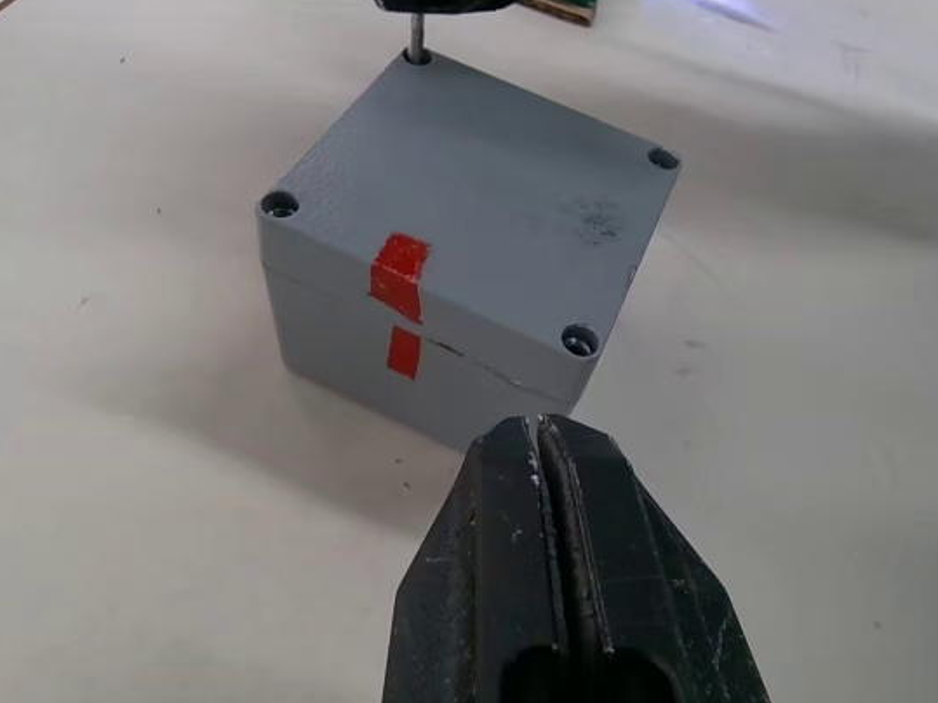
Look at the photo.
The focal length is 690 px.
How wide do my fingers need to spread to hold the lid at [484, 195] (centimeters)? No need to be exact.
about 7 centimeters
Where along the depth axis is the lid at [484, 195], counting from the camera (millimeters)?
about 150 millimeters
